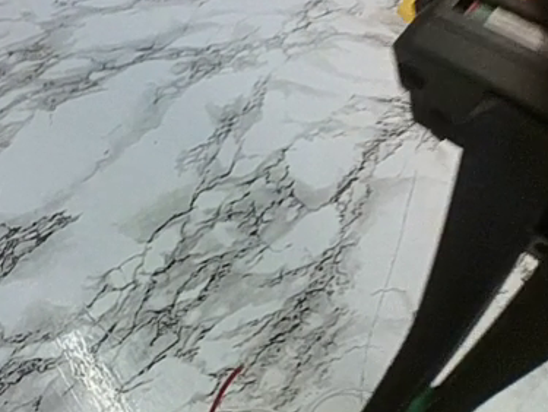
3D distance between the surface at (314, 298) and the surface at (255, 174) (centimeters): 9.5
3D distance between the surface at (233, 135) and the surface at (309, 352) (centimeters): 16.3
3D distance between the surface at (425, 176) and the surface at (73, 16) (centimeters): 33.4
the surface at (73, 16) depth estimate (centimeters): 40.2
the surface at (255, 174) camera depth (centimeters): 32.4
